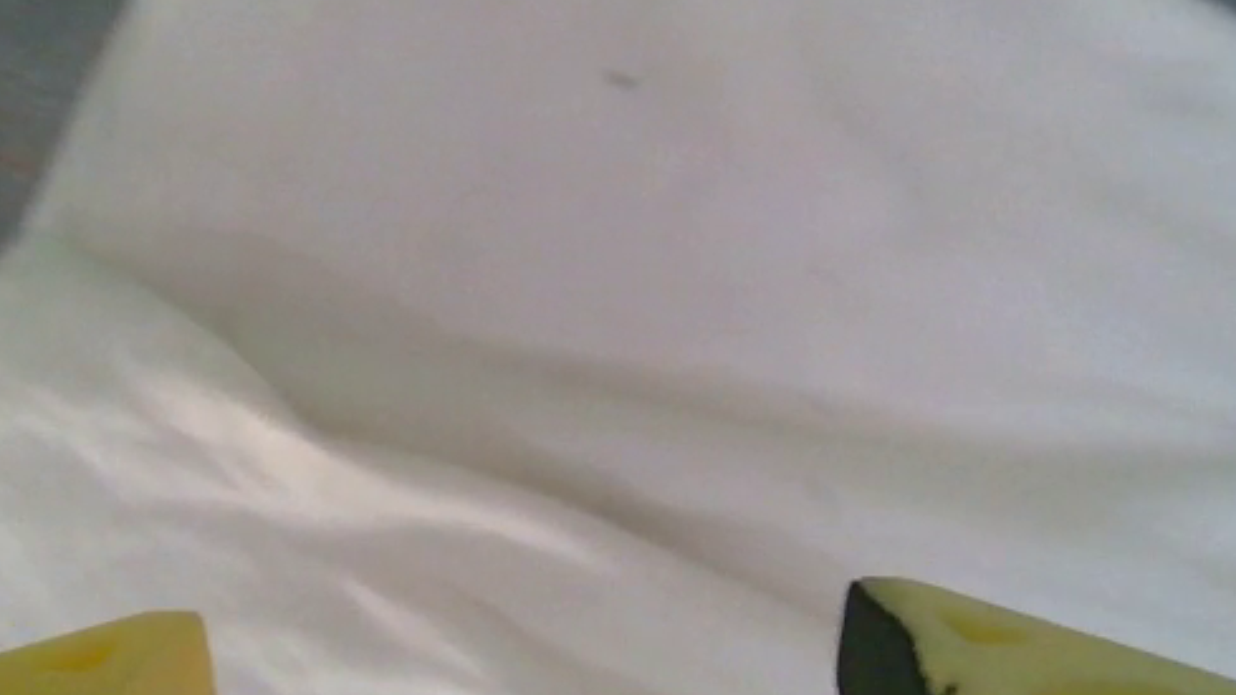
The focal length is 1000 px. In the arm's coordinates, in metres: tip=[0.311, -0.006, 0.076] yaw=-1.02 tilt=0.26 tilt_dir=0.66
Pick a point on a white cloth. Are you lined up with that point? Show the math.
White cloth: pixel (625, 211)
Spot straight below the gripper: (536, 403)
Offset right in the image ≈ 0.014 m
Offset up in the image ≈ 0.031 m
Image right, in the arm's axes = (cos(yaw), sin(yaw)) = (cos(-1.02), sin(-1.02)) = (0.523, -0.852)
Image up, in the arm's axes = (-sin(yaw), cos(yaw)) = (0.852, 0.523)
Move = offset right × image right + offset up × image up = 0.014 × (0.523, -0.852) + 0.031 × (0.852, 0.523) = (0.034, 0.004) m
Goal = tip + move = (0.311, -0.006) + (0.034, 0.004) = (0.345, -0.002) m
Distance to move = √(0.034² + 0.004²) = 0.034 m
Lined up (within 0.02 m)? 0.034 ≥ 0.02, so no
